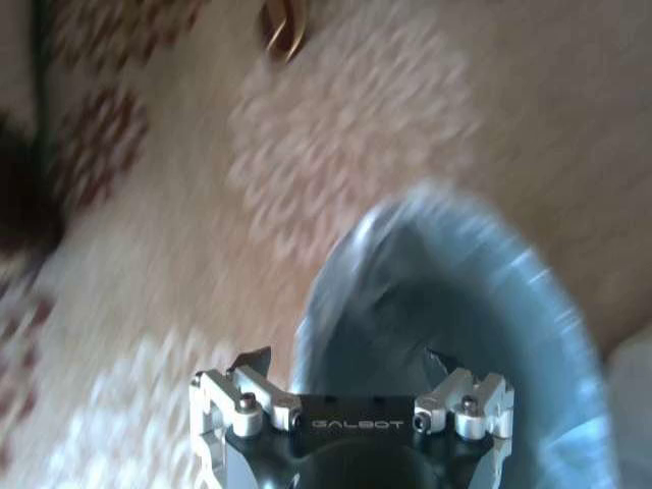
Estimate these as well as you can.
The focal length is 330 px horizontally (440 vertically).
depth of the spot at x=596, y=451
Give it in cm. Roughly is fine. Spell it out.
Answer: twenty-three centimetres
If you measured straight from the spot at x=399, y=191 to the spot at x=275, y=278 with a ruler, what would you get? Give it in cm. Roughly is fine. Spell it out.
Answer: twenty-three centimetres
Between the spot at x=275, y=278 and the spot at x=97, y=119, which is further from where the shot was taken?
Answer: the spot at x=97, y=119
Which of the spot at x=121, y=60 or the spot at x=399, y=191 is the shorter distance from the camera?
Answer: the spot at x=399, y=191
